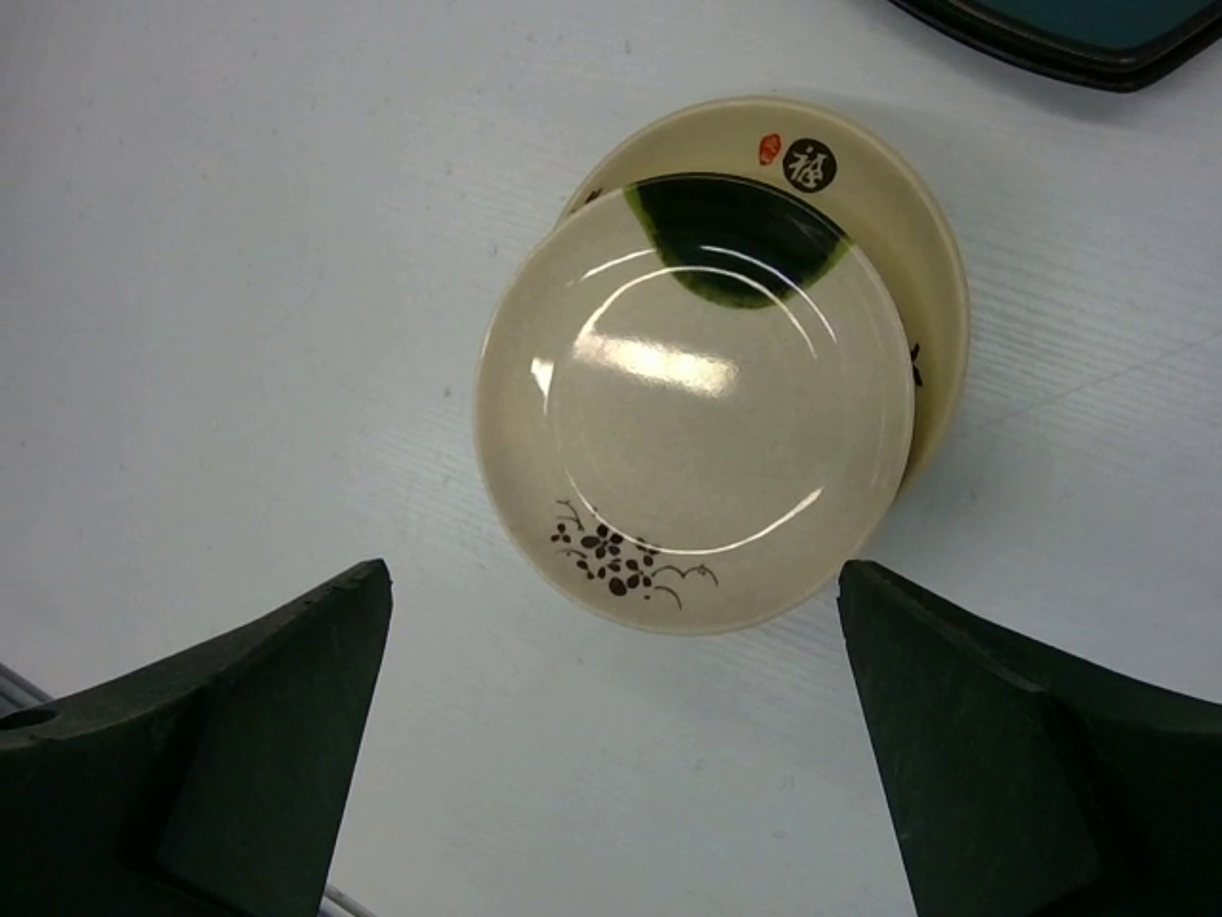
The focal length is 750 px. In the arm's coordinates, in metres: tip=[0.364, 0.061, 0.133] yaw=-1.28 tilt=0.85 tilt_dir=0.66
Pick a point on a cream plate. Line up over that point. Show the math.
Cream plate: at (694, 392)
Going straight down, the gripper lands at: (741, 510)
Error right in the image ≈ -0.017 m
Error up in the image ≈ 0.041 m
Image right, in the arm's axes = (cos(yaw), sin(yaw)) = (cos(-1.28), sin(-1.28)) = (0.287, -0.958)
Image up, in the arm's axes = (-sin(yaw), cos(yaw)) = (0.958, 0.287)
Move = error right × image right + error up × image up = -0.017 × (0.287, -0.958) + 0.041 × (0.958, 0.287) = (0.034, 0.028) m
Goal = tip + move = (0.364, 0.061) + (0.034, 0.028) = (0.398, 0.089) m
Distance to move = √(0.034² + 0.028²) = 0.044 m
Already lined up (within 0.02 m)? 0.044 ≥ 0.02, so no
